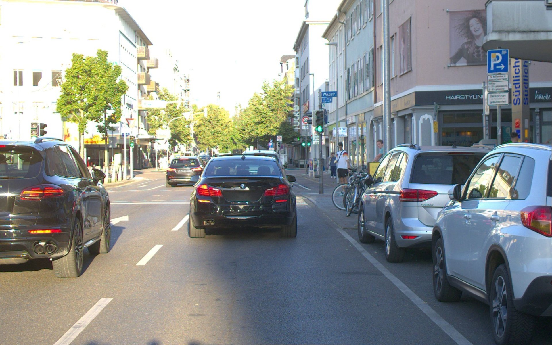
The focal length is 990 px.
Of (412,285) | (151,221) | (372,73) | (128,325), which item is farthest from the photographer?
(372,73)

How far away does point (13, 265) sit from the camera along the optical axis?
11.1 m

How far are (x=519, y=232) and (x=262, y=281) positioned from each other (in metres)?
4.85

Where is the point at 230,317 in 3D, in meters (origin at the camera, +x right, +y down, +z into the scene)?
(-0.41, 1.38, 9.21)

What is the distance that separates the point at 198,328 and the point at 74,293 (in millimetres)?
2573

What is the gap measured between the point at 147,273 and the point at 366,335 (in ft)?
15.6

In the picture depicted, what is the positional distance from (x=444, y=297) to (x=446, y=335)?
163 cm

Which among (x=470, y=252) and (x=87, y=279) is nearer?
(x=470, y=252)

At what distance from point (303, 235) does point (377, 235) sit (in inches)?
65.2

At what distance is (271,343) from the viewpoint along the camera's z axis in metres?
7.97

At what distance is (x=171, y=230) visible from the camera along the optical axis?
1912cm

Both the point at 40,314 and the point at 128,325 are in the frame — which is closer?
the point at 128,325

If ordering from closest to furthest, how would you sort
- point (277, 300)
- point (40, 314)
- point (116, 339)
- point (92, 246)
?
point (116, 339)
point (40, 314)
point (277, 300)
point (92, 246)

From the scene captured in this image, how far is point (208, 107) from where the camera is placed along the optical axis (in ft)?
247

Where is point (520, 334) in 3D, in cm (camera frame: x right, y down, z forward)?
(180, 120, 721)

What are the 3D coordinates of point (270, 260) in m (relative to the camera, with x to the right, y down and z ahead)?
(-0.06, 1.29, 14.04)

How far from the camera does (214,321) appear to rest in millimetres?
8801

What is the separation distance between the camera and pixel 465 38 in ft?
124

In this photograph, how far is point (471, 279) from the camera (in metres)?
8.87

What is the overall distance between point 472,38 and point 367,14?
21.8 metres

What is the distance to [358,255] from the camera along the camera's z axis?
14693 mm

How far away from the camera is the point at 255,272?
12671 millimetres

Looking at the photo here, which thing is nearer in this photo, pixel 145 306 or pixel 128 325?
pixel 128 325
